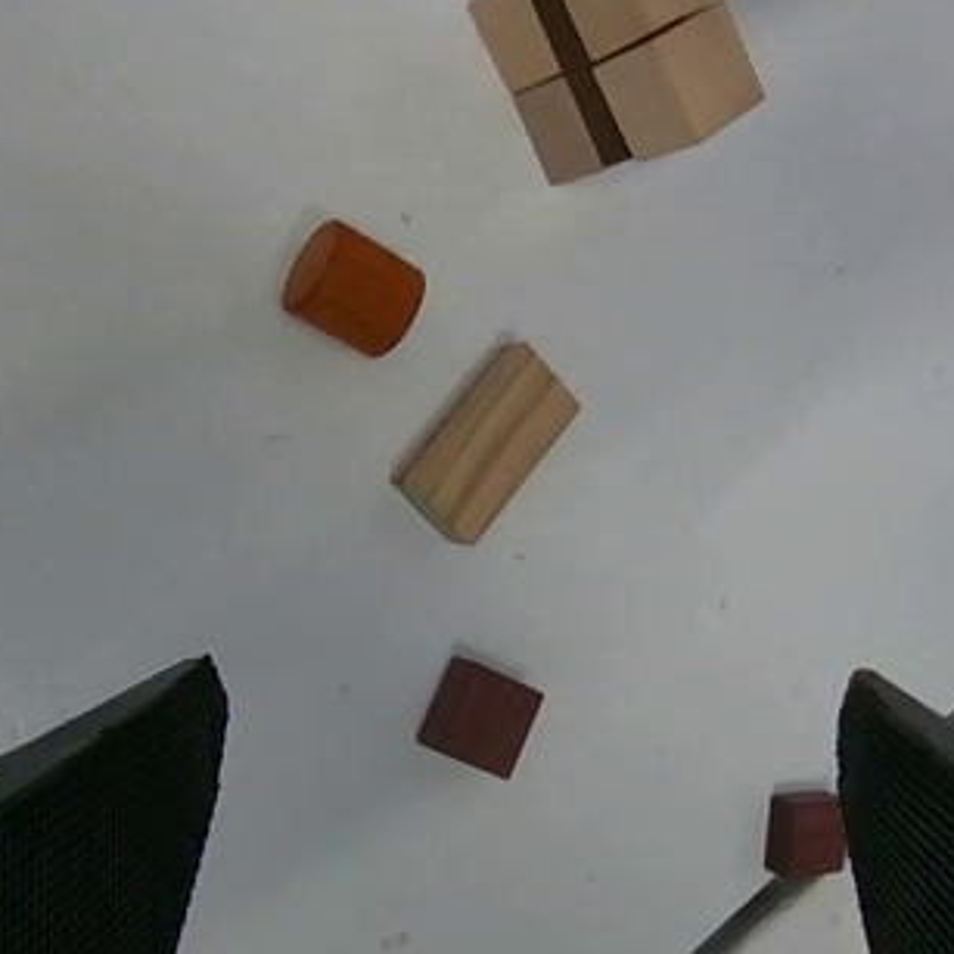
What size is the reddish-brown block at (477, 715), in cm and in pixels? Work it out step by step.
True size ≈ 3.1 cm
Opposite edges: (436, 699), (525, 735)
Size in the image = √((525 - 436)² + (735 - 699)²) = 96 px
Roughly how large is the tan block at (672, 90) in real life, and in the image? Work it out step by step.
True size ≈ 4.0 cm
Opposite edges: (615, 120), (746, 54)
Size in the image = √((746 - 615)² + (120 - 54)²) = 147 px
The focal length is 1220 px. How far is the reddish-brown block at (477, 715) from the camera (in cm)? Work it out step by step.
Depth = focal length × true size / size in the image = 1220 × 3.1 / 96 = 39.4 cm
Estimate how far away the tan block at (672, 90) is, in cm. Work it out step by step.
Depth = focal length × true size / size in the image = 1220 × 4.0 / 147 = 33.2 cm
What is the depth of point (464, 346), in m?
0.38
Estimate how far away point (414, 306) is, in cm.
34.2
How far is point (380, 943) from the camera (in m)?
0.38
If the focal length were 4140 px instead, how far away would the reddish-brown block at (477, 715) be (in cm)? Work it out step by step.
Depth = focal length × true size / size in the image = 4140 × 3.1 / 96 = 133.7 cm
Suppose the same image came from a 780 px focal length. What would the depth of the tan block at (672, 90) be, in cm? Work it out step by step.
Depth = focal length × true size / size in the image = 780 × 4.0 / 147 = 21.2 cm
